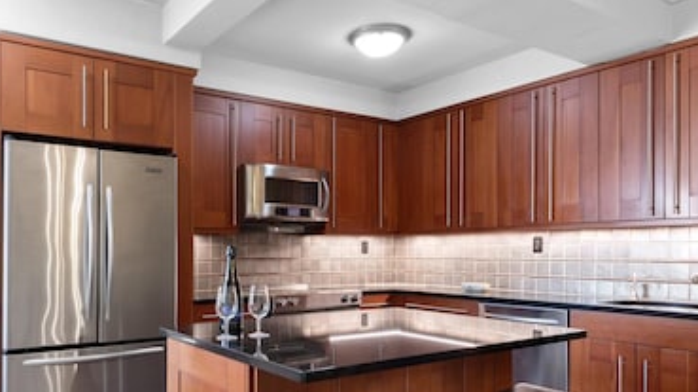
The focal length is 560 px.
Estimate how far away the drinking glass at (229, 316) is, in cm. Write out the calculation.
Edge pixels: (227, 284), (227, 340)
Physical size ≈ 19.4 cm
Apparent size = 340 − 284 = 56 px
Depth = focal length × physical size / apparent size = 560 × 19.4 / 56 = 194.0 cm
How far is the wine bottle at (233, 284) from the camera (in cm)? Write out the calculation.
Edge pixels: (229, 243), (236, 335)
Physical size ≈ 33.0 cm
Apparent size = √((236 − 229)² + (335 − 243)²) = 92 px
Depth = focal length × physical size / apparent size = 560 × 33.0 / 92 = 200.9 cm
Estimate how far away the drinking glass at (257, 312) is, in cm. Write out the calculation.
Edge pixels: (258, 285), (258, 340)
Physical size ≈ 19.0 cm
Apparent size = 340 − 285 = 55 px
Depth = focal length × physical size / apparent size = 560 × 19.0 / 55 = 193.5 cm
